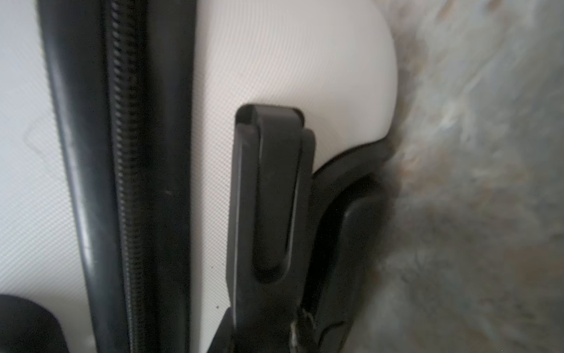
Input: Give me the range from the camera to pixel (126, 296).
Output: It's about 7.0cm away.
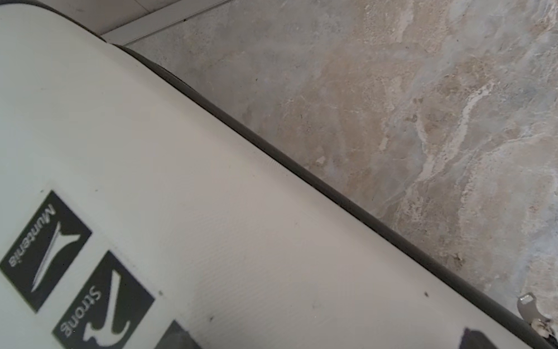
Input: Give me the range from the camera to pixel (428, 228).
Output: It's about 28.3cm away.
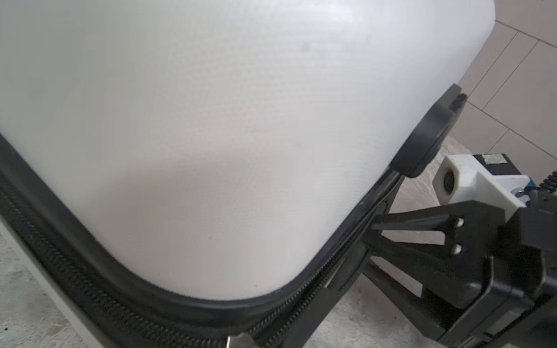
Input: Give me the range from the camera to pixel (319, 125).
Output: It's about 6.4cm away.
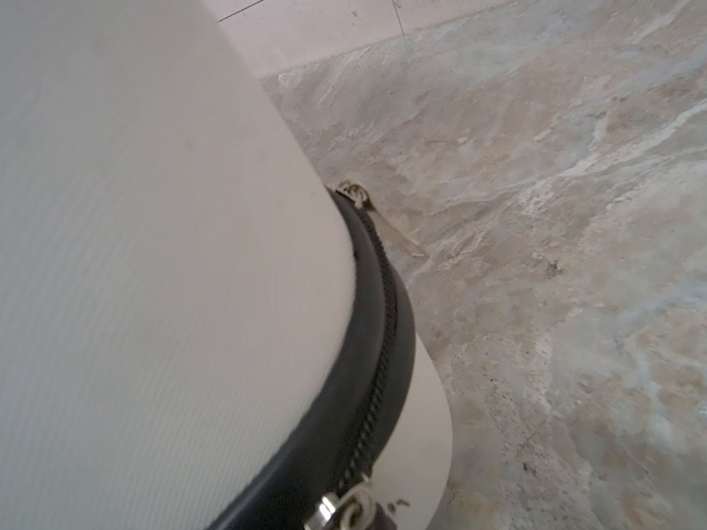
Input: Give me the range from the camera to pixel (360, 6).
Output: It's about 49.1cm away.
